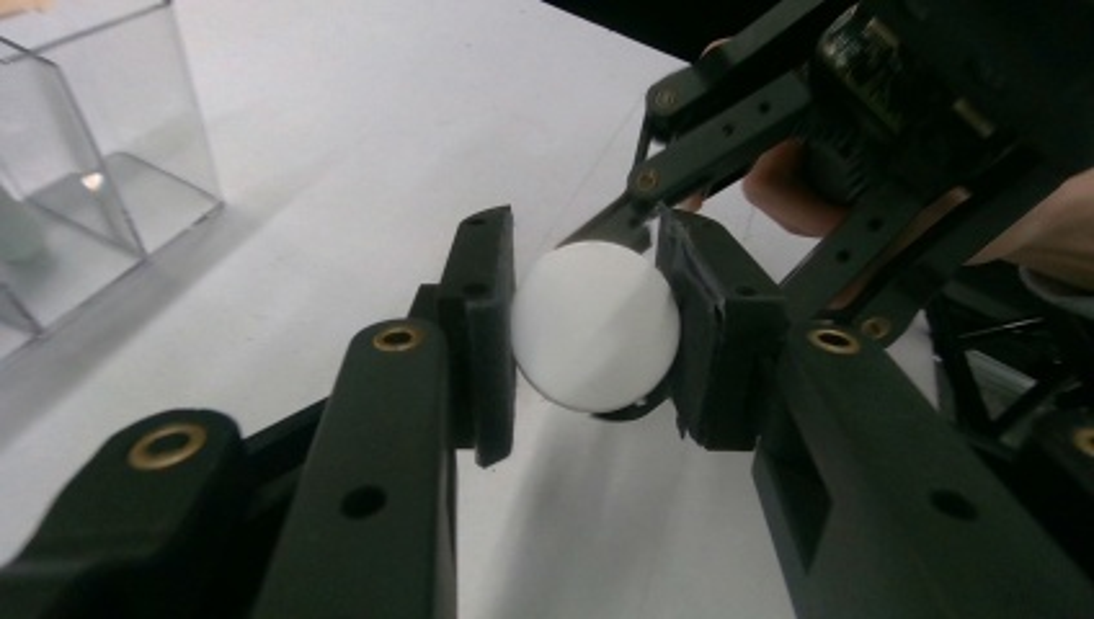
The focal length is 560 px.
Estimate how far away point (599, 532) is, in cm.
18.8
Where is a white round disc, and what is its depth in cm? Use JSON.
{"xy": [594, 305], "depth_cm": 9.9}
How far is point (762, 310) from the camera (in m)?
0.08
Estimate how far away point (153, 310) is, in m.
0.20
